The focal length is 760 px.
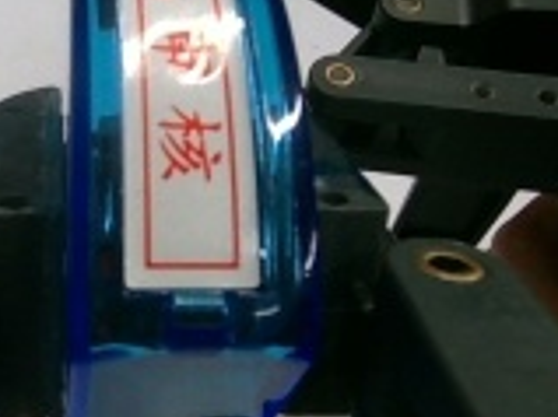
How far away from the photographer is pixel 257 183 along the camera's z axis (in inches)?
3.18

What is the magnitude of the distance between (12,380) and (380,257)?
0.141 feet

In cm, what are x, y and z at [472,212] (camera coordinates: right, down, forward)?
(3.6, 0.1, 16.2)

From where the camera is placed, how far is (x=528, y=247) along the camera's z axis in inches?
6.44

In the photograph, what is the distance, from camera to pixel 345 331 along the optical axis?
0.293 feet

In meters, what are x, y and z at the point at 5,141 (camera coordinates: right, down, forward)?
(-0.034, -0.008, 0.092)

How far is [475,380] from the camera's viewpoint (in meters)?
0.07

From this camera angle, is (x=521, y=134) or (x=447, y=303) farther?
(x=521, y=134)

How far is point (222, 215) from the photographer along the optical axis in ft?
0.26

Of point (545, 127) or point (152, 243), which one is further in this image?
point (545, 127)

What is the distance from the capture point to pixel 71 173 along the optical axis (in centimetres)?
7.8

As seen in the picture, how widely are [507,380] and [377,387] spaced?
1.9 cm

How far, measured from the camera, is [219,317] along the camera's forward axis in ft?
0.25

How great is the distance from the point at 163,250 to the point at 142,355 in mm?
11

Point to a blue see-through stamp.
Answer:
[184, 183]

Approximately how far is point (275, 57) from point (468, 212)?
85mm

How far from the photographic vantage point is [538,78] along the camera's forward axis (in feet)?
0.46
